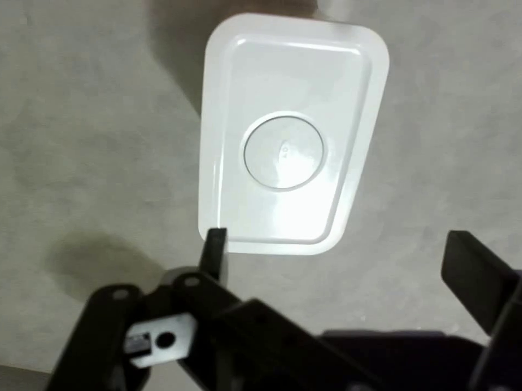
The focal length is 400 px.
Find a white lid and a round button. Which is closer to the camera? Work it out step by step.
White lid: pixel (297, 69), depth: about 22.6 cm
Round button: pixel (284, 148), depth: about 25.1 cm
Compare the depths: 22.6 < 25.1
Closer to the camera: white lid
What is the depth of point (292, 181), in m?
0.265
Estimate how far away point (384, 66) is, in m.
0.228
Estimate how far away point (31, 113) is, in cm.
39.5
